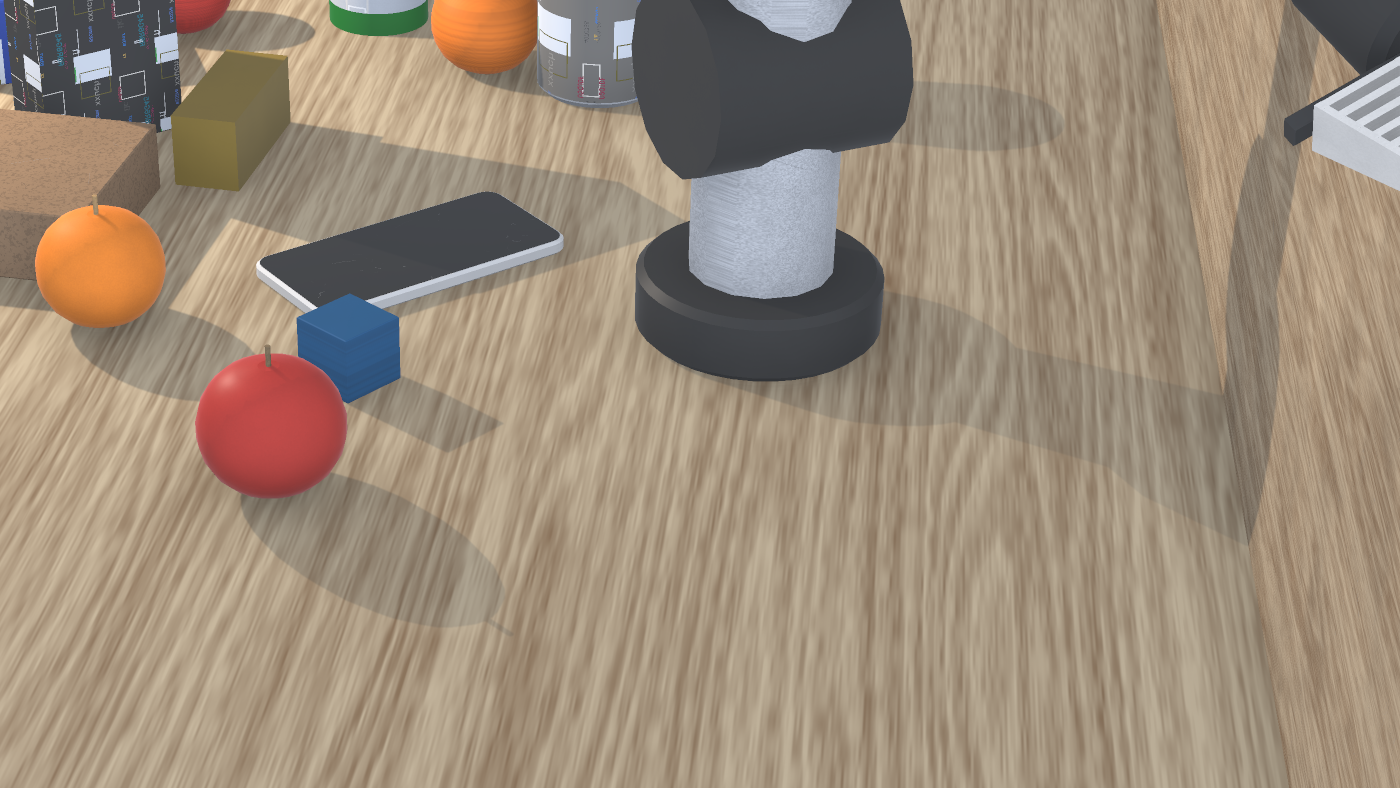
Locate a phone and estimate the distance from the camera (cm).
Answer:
(412, 253), 144.0 cm

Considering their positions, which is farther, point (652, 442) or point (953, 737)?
point (652, 442)

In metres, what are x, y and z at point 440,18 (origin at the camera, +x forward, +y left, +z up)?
(1.640, 0.158, 0.228)

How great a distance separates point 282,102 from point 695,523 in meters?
0.48

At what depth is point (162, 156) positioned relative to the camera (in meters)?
1.55

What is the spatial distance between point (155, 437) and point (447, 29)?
0.44 metres

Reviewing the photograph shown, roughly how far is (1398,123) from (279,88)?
862 millimetres

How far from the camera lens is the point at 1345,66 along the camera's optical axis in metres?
1.07

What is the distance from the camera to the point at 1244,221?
132.3 cm

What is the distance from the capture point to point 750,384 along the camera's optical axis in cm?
134.8

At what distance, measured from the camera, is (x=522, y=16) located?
163.8 centimetres

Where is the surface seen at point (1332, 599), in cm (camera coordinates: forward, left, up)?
(101.8, -23.8, -7.7)

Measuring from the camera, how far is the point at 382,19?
1.71 meters

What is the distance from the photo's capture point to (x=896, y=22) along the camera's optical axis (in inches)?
51.38

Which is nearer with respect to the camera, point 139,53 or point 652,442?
point 652,442

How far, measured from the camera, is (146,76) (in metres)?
1.56

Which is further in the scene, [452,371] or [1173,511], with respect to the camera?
[452,371]

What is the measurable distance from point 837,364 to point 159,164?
0.44m
